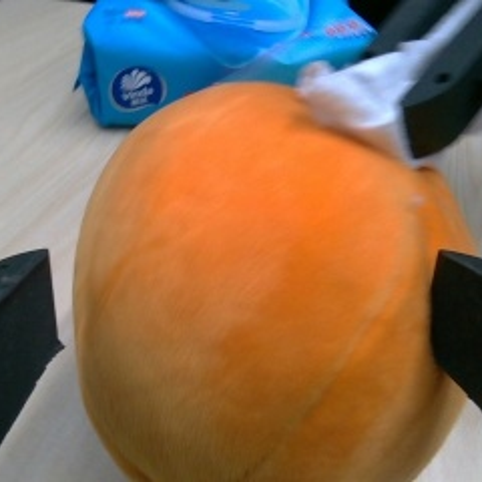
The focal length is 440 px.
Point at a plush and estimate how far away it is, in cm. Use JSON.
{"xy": [264, 235], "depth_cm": 9.1}
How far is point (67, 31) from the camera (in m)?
0.446
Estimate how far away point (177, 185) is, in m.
0.098
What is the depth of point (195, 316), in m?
0.090
